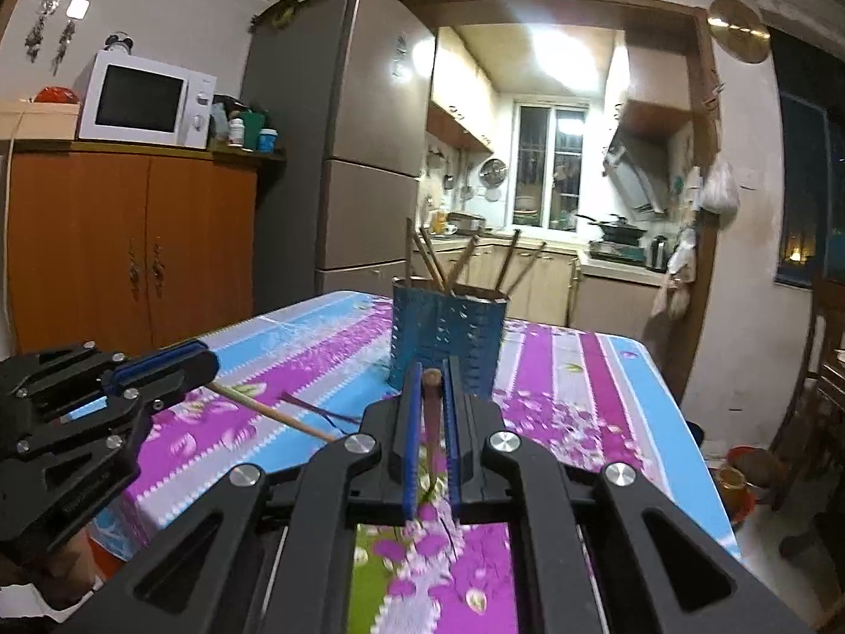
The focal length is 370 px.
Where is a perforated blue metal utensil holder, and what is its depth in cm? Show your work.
Location: (435, 325)
Opposite edges: (392, 331), (500, 344)
Apparent size = √((500 − 392)² + (344 − 331)²) = 109 px
Real size ≈ 13.8 cm
Depth = focal length × real size / apparent size = 370 × 13.8 / 109 = 46.8 cm
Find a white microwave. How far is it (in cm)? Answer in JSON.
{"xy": [140, 101], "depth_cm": 66.1}
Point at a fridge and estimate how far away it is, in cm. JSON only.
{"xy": [341, 84], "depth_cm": 102.0}
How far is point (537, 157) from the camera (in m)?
3.631
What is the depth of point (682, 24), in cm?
116.5
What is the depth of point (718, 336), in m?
1.243
